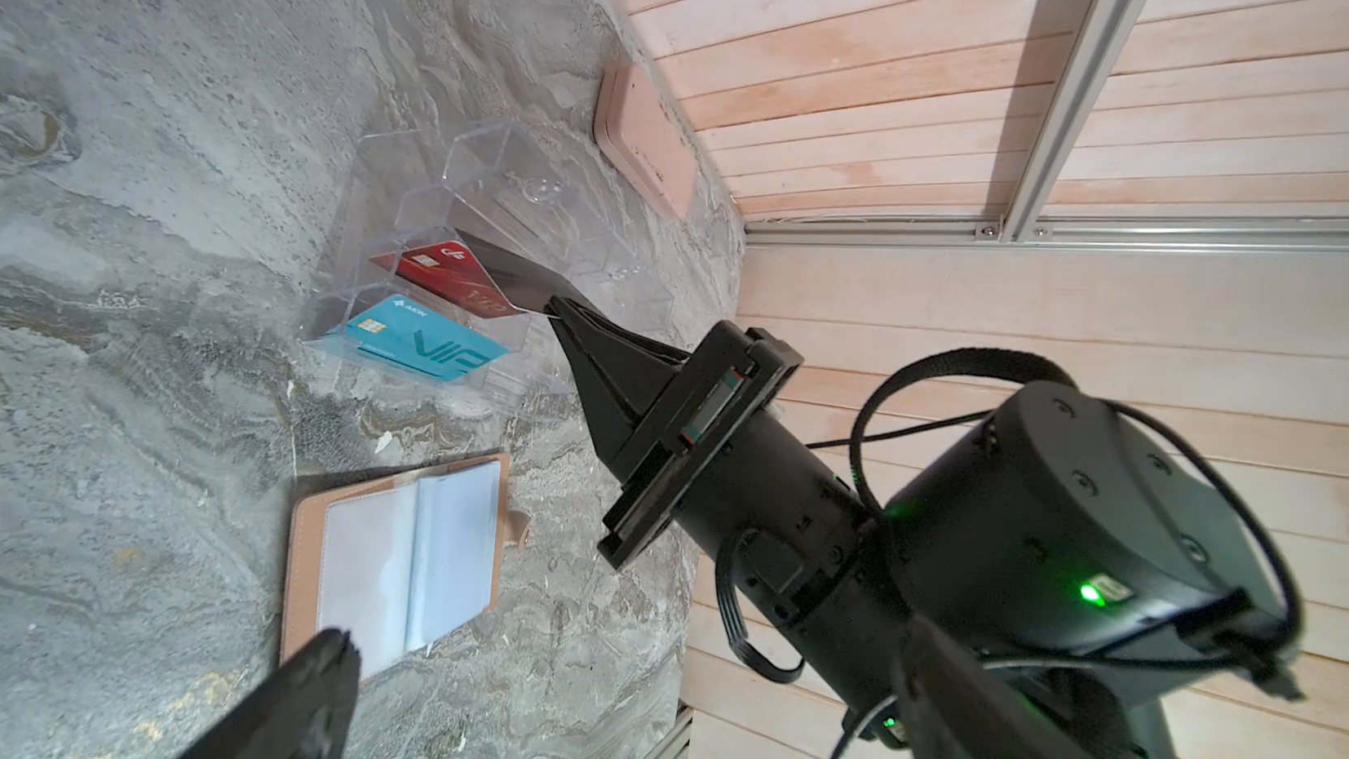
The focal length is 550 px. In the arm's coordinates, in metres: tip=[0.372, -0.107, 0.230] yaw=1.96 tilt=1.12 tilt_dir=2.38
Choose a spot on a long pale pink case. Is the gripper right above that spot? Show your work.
Long pale pink case: at (643, 142)
Where the gripper would land: (92, 463)
Gap right in the image ≈ 0.360 m
Gap up in the image ≈ 0.172 m
Image right, in the arm's axes = (cos(yaw), sin(yaw)) = (cos(1.96), sin(1.96)) = (-0.379, 0.925)
Image up, in the arm's axes = (-sin(yaw), cos(yaw)) = (-0.925, -0.379)
Move = gap right × image right + gap up × image up = 0.360 × (-0.379, 0.925) + 0.172 × (-0.925, -0.379) = (-0.296, 0.268) m
Target = tip + move = (0.372, -0.107) + (-0.296, 0.268) = (0.076, 0.161) m
Distance to move = √((-0.296)² + 0.268²) = 0.399 m
Lined up (within 0.02 m)? 0.399 ≥ 0.02, so no
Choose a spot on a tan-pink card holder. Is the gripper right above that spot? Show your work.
Tan-pink card holder: at (398, 562)
Where the gripper would land: (92, 463)
Gap right in the image ≈ 0.121 m
Gap up in the image ≈ -0.085 m
Image right, in the arm's axes = (cos(yaw), sin(yaw)) = (cos(1.96), sin(1.96)) = (-0.379, 0.925)
Image up, in the arm's axes = (-sin(yaw), cos(yaw)) = (-0.925, -0.379)
Move = gap right × image right + gap up × image up = 0.121 × (-0.379, 0.925) + (-0.085) × (-0.925, -0.379) = (0.033, 0.144) m
Target = tip + move = (0.372, -0.107) + (0.033, 0.144) = (0.405, 0.037) m
Distance to move = √(0.033² + 0.144²) = 0.148 m
Lined up (within 0.02 m)? 0.148 ≥ 0.02, so no
